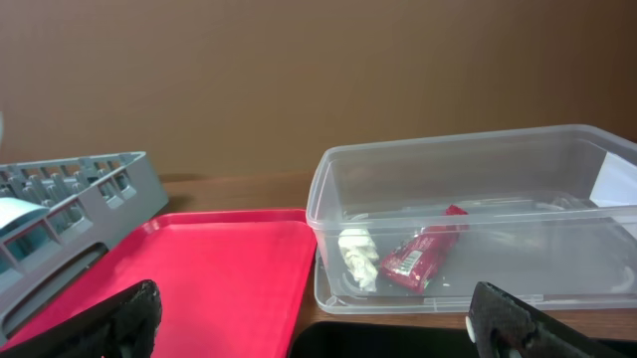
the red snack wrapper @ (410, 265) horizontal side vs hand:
Right.
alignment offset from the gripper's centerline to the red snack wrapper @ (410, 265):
8 centimetres right, 12 centimetres down.
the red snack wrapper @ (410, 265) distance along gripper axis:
16 centimetres.
